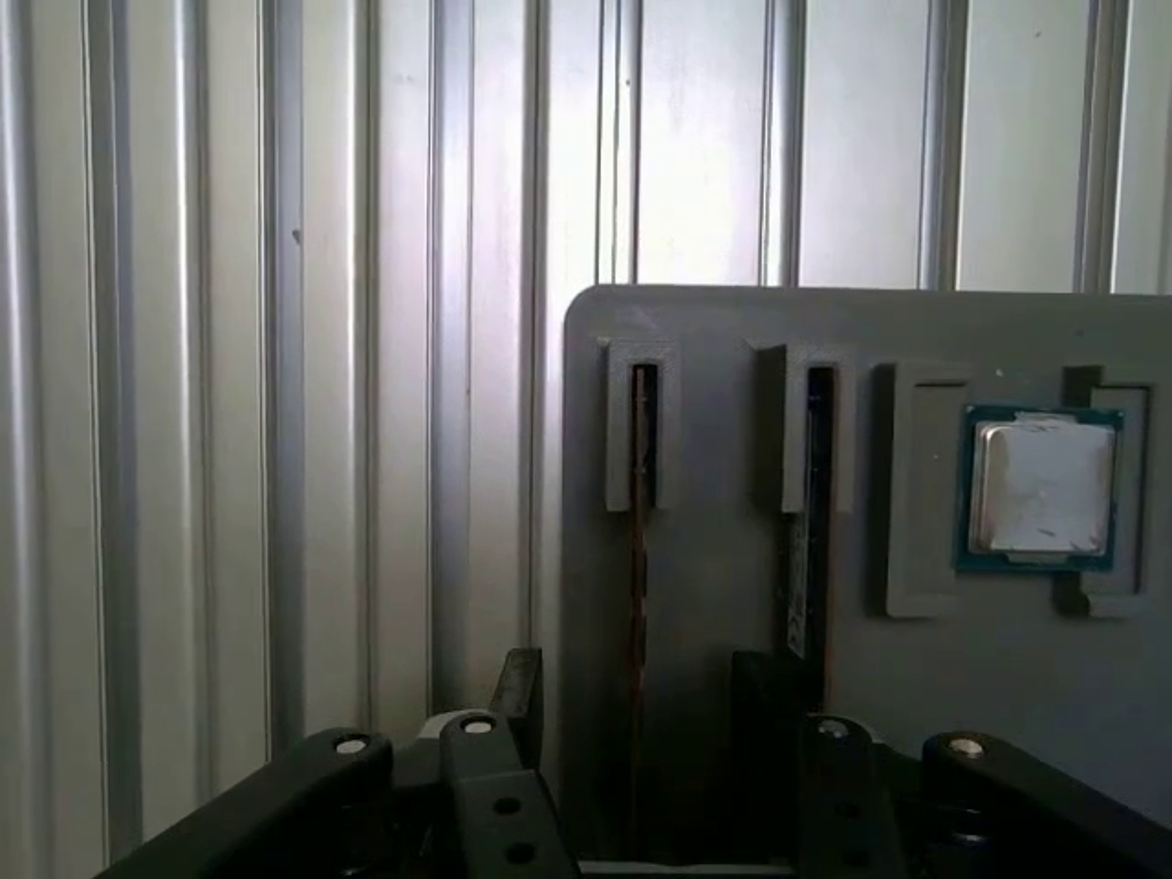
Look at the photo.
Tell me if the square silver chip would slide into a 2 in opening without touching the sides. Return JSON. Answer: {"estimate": true}
